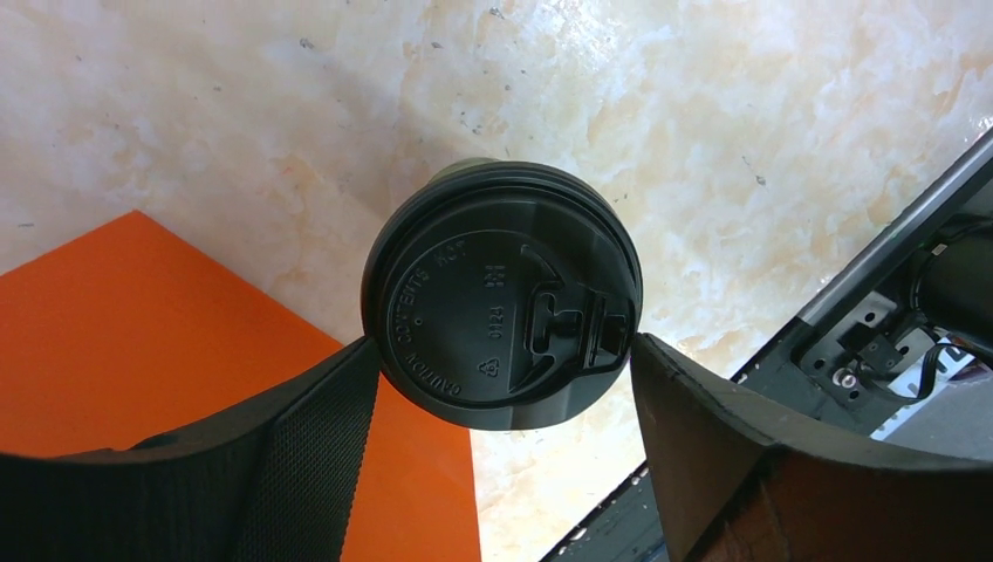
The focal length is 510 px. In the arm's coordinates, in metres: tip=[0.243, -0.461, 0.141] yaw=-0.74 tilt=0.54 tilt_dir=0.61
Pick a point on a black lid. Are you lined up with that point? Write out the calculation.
Black lid: pixel (501, 280)
Spot straight below the gripper: (504, 344)
Gap right in the picture ≈ -0.001 m
Gap up in the picture ≈ 0.020 m
Picture right, in the arm's axes = (cos(yaw), sin(yaw)) = (cos(-0.74), sin(-0.74)) = (0.738, -0.674)
Picture up, in the arm's axes = (-sin(yaw), cos(yaw)) = (0.674, 0.738)
Move = gap right × picture right + gap up × picture up = -0.001 × (0.738, -0.674) + 0.020 × (0.674, 0.738) = (0.013, 0.015) m
Target = tip + move = (0.243, -0.461) + (0.013, 0.015) = (0.256, -0.446) m
Length of the move = √(0.013² + 0.015²) = 0.01985 m
Lined up (within 0.02 m)? 0.01985 < 0.02, so yes
